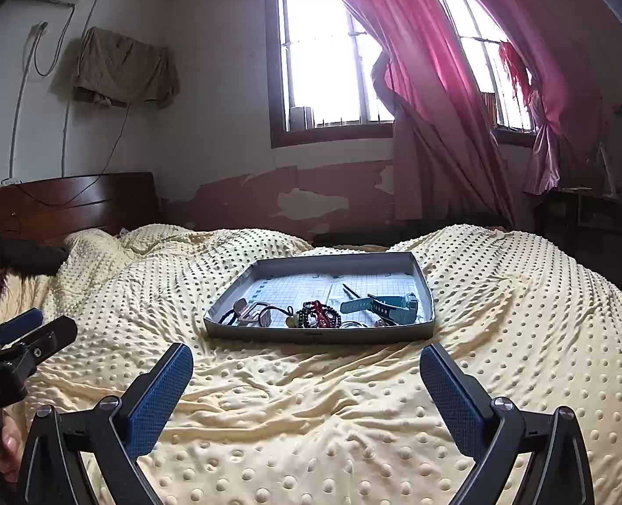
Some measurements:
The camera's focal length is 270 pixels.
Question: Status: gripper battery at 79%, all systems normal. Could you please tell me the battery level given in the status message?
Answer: 79%

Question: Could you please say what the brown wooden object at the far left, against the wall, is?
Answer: It appears to be the wooden headboard of a bed.

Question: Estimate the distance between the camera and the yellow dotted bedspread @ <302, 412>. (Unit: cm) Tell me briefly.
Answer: The depth is 21.9 cm.

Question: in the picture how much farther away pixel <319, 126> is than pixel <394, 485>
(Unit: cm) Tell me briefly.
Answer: Just about 123.8 cm.

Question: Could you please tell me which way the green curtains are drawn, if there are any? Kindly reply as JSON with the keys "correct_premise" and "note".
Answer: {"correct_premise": false, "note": "The curtains are pink, not green; they are pulled partly aside, leaving much of the window uncovered."}

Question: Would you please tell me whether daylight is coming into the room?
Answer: Yes, it is.

